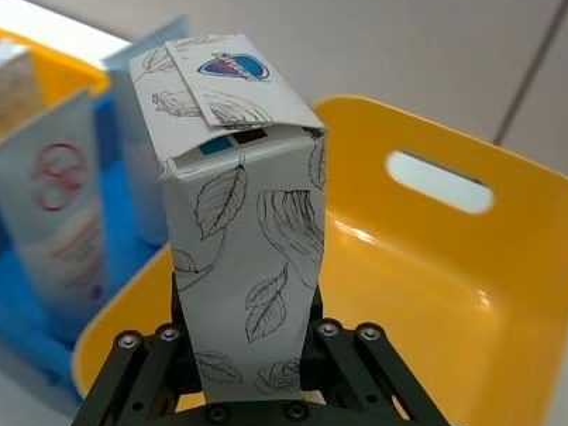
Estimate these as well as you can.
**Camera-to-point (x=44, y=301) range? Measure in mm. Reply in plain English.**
The depth of point (x=44, y=301) is 331 millimeters.

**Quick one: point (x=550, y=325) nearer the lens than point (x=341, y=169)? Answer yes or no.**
Yes.

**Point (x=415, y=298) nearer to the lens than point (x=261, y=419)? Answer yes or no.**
No.

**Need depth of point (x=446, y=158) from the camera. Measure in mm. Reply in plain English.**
Looking through the camera, point (x=446, y=158) is about 377 millimeters away.

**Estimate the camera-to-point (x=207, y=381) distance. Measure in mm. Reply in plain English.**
Along the camera's viewing axis, point (x=207, y=381) is 146 millimeters out.

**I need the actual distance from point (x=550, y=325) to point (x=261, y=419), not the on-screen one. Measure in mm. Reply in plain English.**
The distance separating point (x=550, y=325) and point (x=261, y=419) is roughly 234 millimeters.

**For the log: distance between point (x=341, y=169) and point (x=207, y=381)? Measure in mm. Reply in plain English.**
The 3D distance between point (x=341, y=169) and point (x=207, y=381) comes to 302 millimeters.

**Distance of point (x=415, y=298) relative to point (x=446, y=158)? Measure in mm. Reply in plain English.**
distance from point (x=446, y=158) to point (x=415, y=298) is roughly 106 millimeters

